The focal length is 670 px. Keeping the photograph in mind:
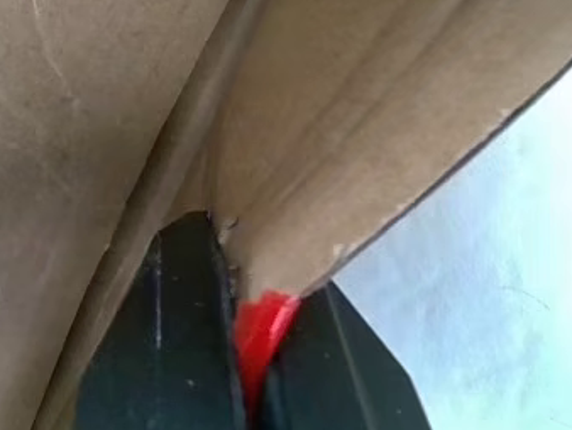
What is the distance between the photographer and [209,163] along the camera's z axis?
0.091 meters

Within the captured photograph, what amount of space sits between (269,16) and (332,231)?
0.036 meters

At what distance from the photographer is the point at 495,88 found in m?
0.063

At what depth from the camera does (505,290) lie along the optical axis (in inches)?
4.34

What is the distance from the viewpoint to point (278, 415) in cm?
6.4

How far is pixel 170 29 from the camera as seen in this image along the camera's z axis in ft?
0.292

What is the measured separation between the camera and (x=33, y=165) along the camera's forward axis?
8.1 centimetres

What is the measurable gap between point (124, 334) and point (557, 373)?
0.072 metres

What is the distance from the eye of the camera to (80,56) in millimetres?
77

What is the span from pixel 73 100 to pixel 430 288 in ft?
0.215

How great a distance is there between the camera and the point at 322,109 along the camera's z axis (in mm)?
77

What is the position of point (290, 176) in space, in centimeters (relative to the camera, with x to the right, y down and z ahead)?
(0.0, -0.4, 7.5)

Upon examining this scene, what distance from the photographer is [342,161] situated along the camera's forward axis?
71mm

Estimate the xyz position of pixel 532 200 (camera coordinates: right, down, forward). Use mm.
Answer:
(37, -2, 107)

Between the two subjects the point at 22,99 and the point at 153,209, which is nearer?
the point at 22,99

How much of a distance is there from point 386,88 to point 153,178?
4.2 centimetres

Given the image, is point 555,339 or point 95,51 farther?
point 555,339

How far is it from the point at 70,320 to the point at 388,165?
64 millimetres

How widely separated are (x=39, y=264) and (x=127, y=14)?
0.038m

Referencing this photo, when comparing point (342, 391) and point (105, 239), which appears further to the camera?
point (105, 239)

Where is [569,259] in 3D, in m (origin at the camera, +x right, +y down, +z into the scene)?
(0.042, 0.006, 0.106)
